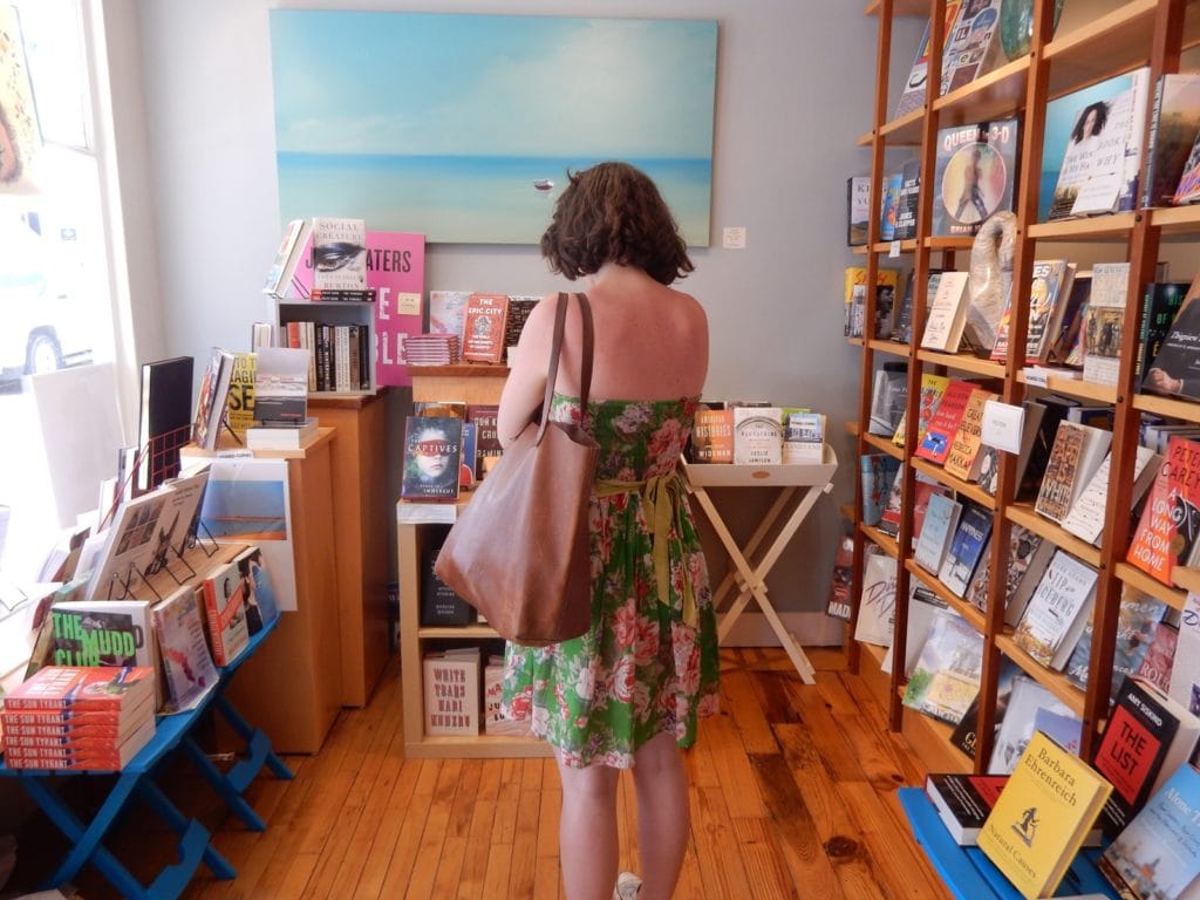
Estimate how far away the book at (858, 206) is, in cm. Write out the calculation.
Opposite edges: (858, 176), (858, 246)
True span: about 26.0 cm
Span in the image = 246 - 176 = 70 px
Focal length: about 860 px
Distance from the camera = focal length * true span / span in the image = 860 * 26.0 / 70 = 319.4 cm
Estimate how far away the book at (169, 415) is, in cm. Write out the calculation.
Opposite edges: (167, 358), (163, 483)
True span: about 33.6 cm
Span in the image = sqrt((167 - 163)^2 + (483 - 358)^2) = 125 px
Distance from the camera = focal length * true span / span in the image = 860 * 33.6 / 125 = 231.2 cm
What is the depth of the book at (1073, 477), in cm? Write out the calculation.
Opposite edges: (1086, 425), (1056, 523)
True span: about 24.2 cm
Span in the image = sqrt((1086 - 1056)^2 + (523 - 425)^2) = 102 px
Distance from the camera = focal length * true span / span in the image = 860 * 24.2 / 102 = 204.0 cm
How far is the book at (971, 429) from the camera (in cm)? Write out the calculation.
Opposite edges: (989, 391), (958, 478)
True span: about 26.4 cm
Span in the image = sqrt((989 - 958)^2 + (478 - 391)^2) = 92 px
Distance from the camera = focal length * true span / span in the image = 860 * 26.4 / 92 = 246.8 cm
